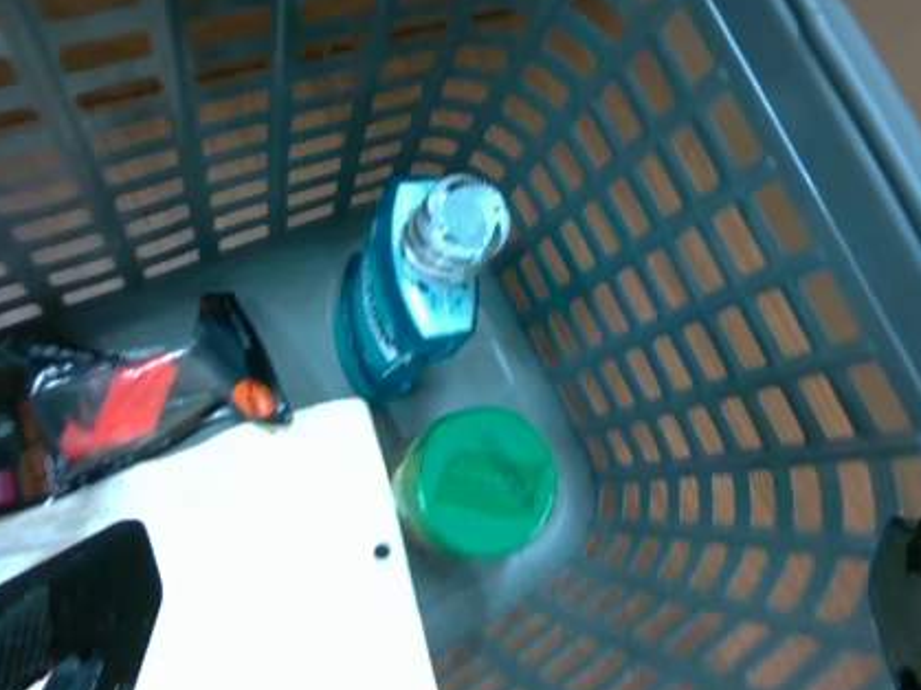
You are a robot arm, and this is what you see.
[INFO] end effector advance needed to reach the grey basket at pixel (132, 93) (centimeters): 16.4
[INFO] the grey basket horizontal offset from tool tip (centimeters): left by 12.4
